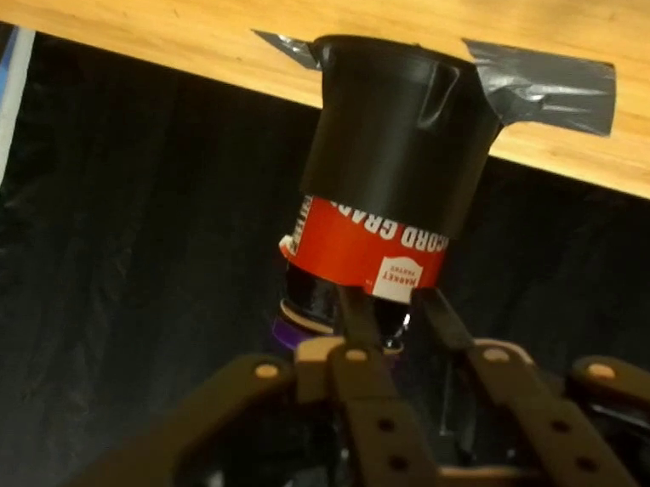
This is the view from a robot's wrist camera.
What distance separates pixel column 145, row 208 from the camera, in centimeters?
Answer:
90.3 cm
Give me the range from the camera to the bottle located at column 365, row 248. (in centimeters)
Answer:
27.2 cm
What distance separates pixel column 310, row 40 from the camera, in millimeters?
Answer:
296 mm
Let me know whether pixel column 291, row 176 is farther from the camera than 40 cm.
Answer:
yes
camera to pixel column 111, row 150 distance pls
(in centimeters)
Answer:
91.9 cm
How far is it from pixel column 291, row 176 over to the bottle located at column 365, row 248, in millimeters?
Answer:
587 mm
